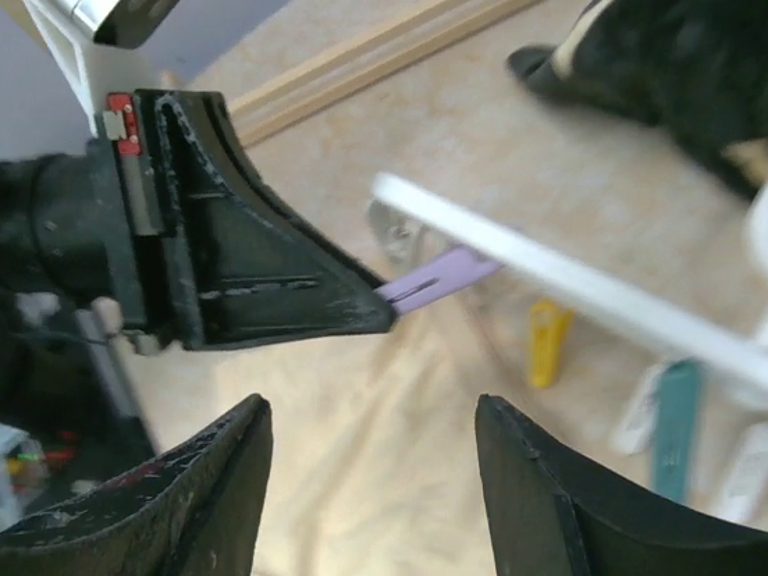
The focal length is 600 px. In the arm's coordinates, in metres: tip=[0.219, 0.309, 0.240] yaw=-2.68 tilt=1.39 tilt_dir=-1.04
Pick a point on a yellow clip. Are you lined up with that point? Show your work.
Yellow clip: at (550, 319)
Going straight down, the gripper lands at: (509, 548)
Gap right in the picture ~ 0.039 m
Gap up in the picture ~ 0.132 m
Picture right, in the arm's axes = (cos(yaw), sin(yaw)) = (cos(-2.68), sin(-2.68)) = (-0.895, -0.445)
Picture up, in the arm's axes = (-sin(yaw), cos(yaw)) = (0.445, -0.895)
Move = gap right * picture right + gap up * picture up = 0.039 * (-0.895, -0.445) + 0.132 * (0.445, -0.895) = (0.024, -0.135) m
Goal = tip + move = (0.219, 0.309) + (0.024, -0.135) = (0.243, 0.174) m
Distance to move = sqrt(0.024**2 + (-0.135)**2) = 0.137 m
Lined up (within 0.02 m)? 0.137 >= 0.02, so no
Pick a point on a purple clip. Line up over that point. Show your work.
Purple clip: at (459, 267)
Going straight down, the gripper lands at: (509, 548)
Gap right in the picture ~ 0.011 m, ignoring height (the point only appears left of the landing spot because of the viewpoint)
Gap up in the picture ~ 0.081 m
Picture right, in the arm's axes = (cos(yaw), sin(yaw)) = (cos(-2.68), sin(-2.68)) = (-0.895, -0.445)
Picture up, in the arm's axes = (-sin(yaw), cos(yaw)) = (0.445, -0.895)
Move = gap right * picture right + gap up * picture up = 0.011 * (-0.895, -0.445) + 0.081 * (0.445, -0.895) = (0.026, -0.077) m
Goal = tip + move = (0.219, 0.309) + (0.026, -0.077) = (0.245, 0.232) m
Distance to move = sqrt(0.026**2 + (-0.077)**2) = 0.081 m
Already lined up (within 0.02 m)? 0.081 >= 0.02, so no
